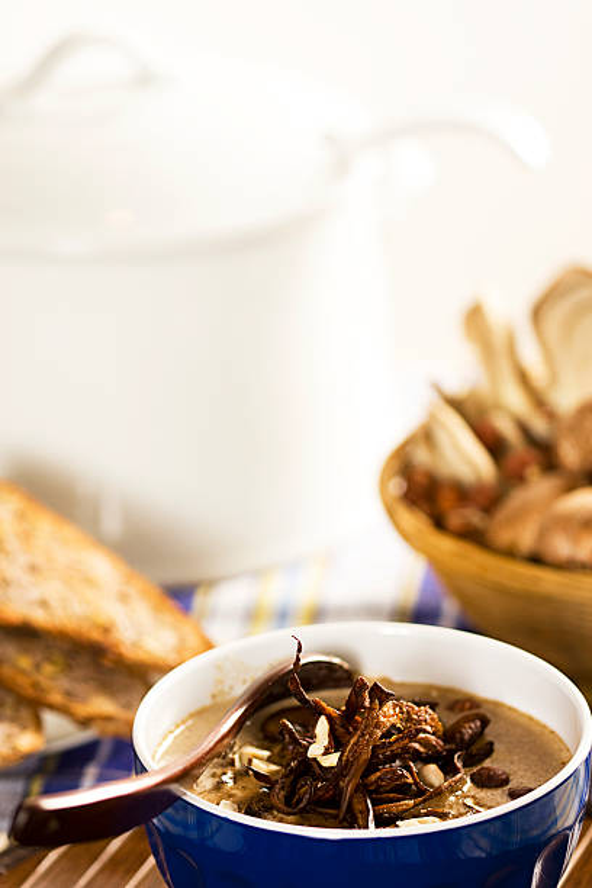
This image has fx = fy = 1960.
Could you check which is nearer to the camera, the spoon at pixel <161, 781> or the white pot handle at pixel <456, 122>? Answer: the spoon
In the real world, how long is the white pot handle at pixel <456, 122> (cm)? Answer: roughly 9.2 cm
